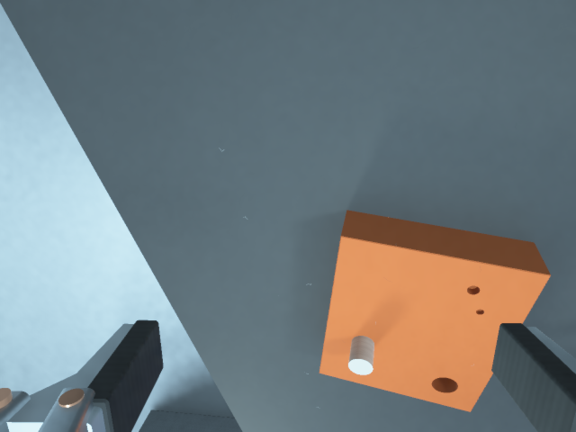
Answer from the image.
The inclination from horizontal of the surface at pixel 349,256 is 0 deg.
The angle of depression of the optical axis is 55 deg.
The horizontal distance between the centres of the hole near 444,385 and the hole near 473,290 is 9.6 cm.
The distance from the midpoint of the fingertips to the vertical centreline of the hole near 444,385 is 18.5 cm.
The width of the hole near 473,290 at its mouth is 0.7 cm.
